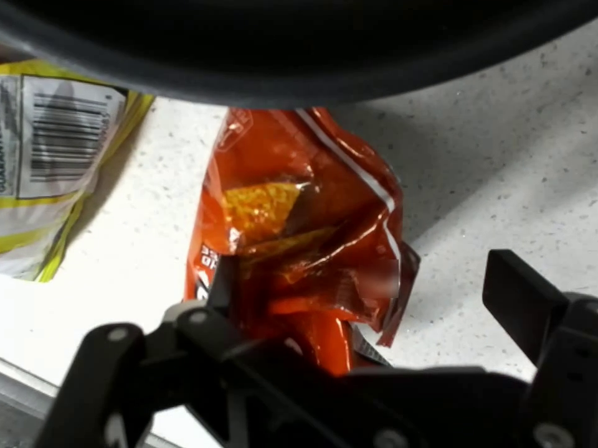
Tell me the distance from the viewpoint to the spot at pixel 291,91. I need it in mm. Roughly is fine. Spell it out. one hundred twenty millimetres
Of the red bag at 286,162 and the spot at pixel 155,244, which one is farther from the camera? the spot at pixel 155,244
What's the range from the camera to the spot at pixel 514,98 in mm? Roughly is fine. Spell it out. one hundred seventy-six millimetres
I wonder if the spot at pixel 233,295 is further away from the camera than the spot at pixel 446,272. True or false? false
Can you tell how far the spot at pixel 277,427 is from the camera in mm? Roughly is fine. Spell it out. eighty-five millimetres
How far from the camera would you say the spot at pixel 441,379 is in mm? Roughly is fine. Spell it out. ninety-seven millimetres
